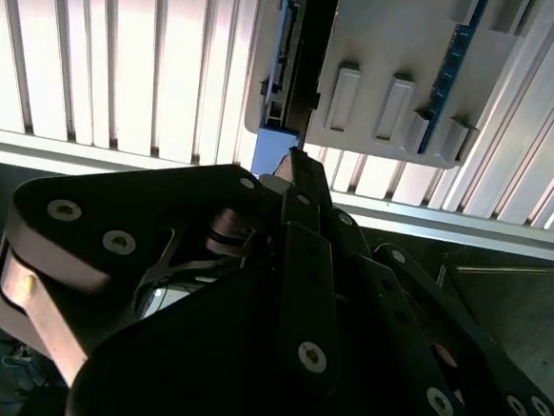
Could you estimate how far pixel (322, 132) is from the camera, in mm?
342

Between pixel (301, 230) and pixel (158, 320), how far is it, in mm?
45

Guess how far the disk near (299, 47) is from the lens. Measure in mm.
170

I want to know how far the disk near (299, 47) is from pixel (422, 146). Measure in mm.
195

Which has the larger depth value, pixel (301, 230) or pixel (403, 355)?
pixel (301, 230)

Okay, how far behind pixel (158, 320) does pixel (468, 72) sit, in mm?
248

